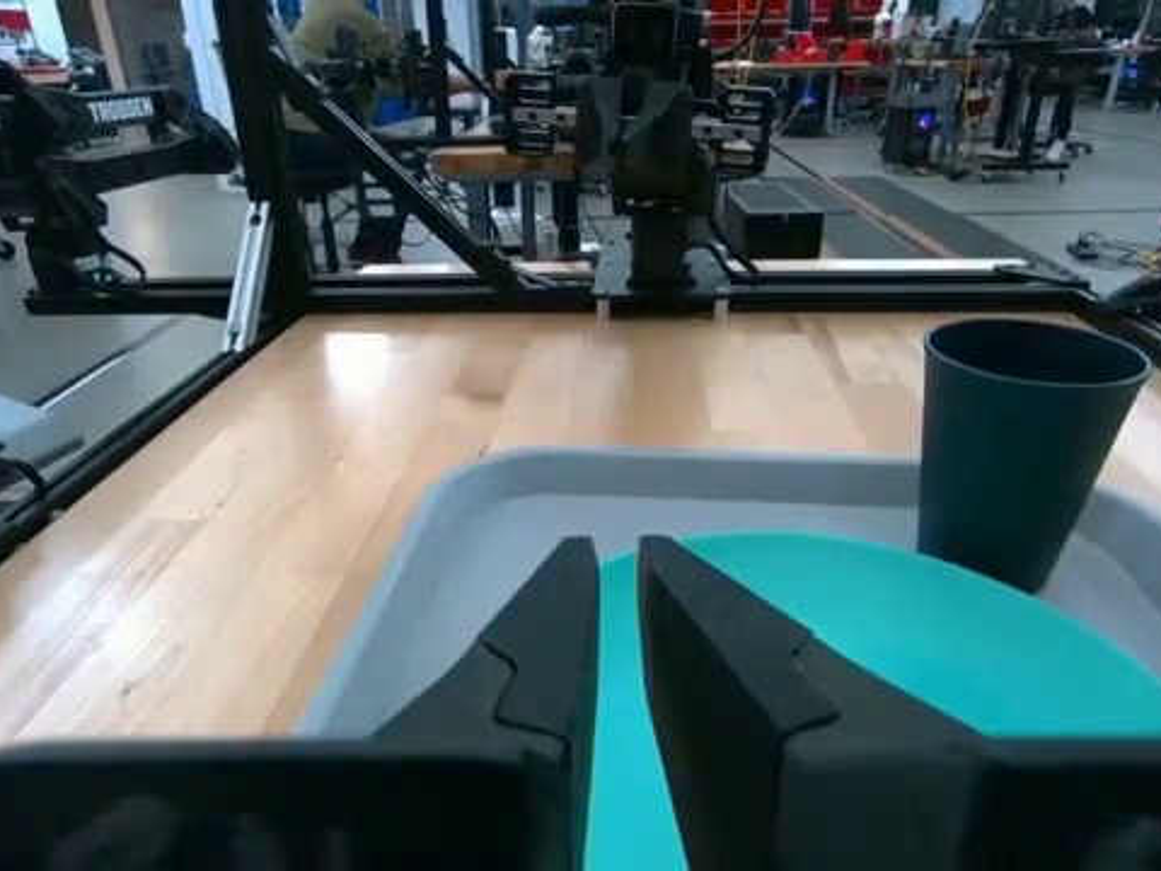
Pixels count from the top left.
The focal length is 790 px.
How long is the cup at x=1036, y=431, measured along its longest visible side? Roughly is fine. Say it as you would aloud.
one hundred thirteen millimetres
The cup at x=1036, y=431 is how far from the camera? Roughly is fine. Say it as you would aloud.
two hundred ninety-nine millimetres
